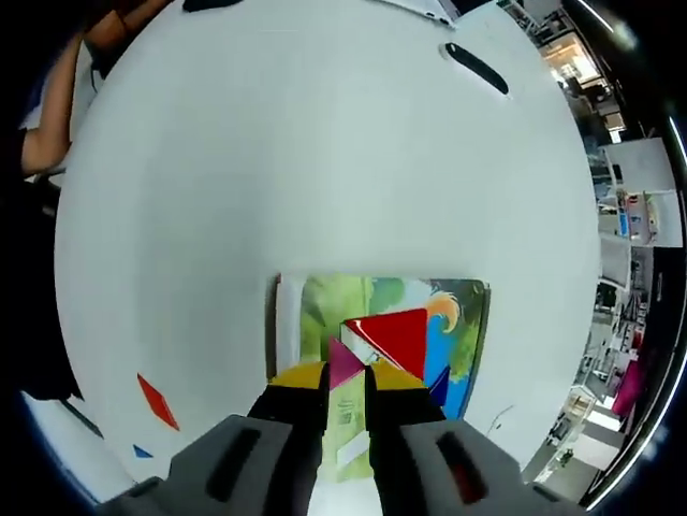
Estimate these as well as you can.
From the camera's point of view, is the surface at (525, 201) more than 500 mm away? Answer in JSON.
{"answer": false}
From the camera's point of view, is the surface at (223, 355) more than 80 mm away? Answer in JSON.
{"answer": true}
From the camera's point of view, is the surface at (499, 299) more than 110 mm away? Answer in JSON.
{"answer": true}
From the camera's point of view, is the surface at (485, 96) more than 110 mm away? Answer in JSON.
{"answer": true}
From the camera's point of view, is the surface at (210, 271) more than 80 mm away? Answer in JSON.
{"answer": true}
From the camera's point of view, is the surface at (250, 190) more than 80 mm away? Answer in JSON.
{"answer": true}
